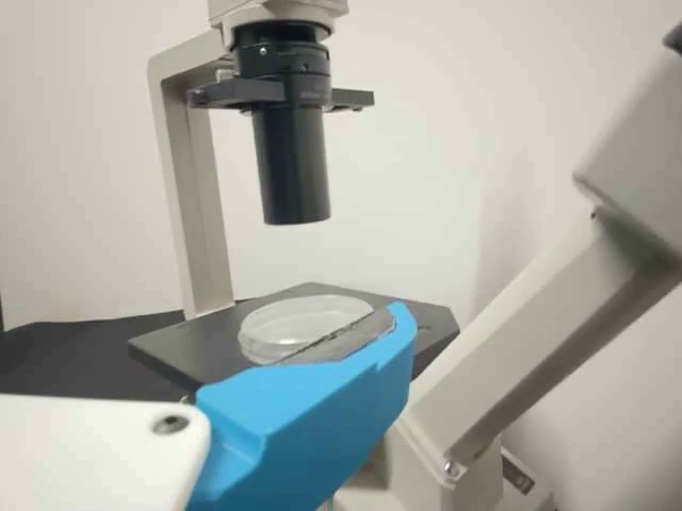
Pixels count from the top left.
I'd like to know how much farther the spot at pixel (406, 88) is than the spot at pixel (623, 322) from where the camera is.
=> 28.9 cm.
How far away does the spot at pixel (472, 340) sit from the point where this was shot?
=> 21.6 cm.
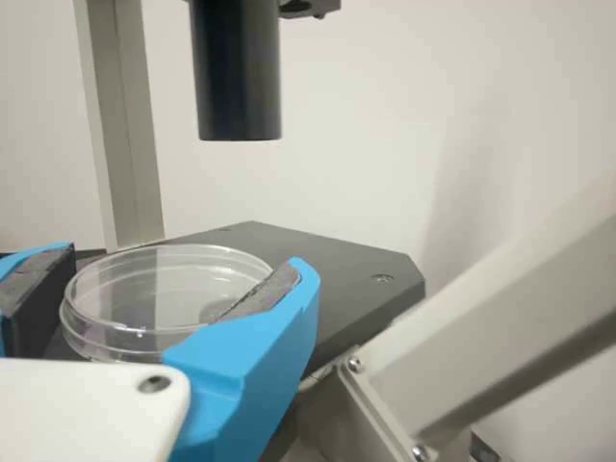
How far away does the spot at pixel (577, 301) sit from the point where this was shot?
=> 12.6 cm.
